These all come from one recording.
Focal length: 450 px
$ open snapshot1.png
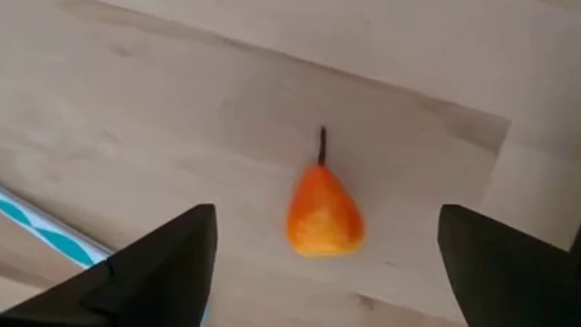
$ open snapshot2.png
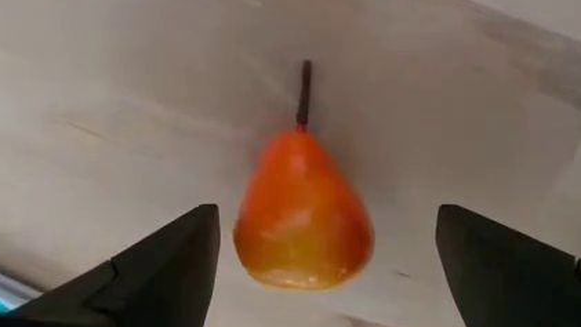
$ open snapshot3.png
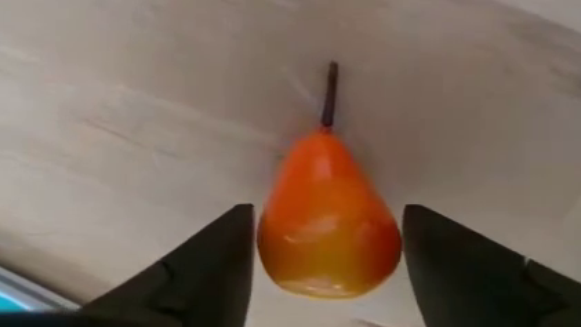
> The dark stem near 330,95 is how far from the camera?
About 103 millimeters.
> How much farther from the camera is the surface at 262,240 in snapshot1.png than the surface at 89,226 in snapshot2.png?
76 millimeters.
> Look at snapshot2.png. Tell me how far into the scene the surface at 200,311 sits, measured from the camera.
About 93 millimeters.
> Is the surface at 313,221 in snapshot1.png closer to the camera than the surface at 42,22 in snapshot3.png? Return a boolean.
False
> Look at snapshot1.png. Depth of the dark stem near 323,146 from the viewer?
About 187 millimeters.
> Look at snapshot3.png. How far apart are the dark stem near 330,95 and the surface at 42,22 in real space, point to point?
About 67 millimeters.
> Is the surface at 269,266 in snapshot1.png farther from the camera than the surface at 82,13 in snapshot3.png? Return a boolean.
True
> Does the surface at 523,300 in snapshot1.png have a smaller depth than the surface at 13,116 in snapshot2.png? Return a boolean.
True
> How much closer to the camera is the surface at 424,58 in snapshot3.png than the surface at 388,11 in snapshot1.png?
73 millimeters.
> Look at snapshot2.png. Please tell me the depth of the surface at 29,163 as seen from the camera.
About 115 millimeters.
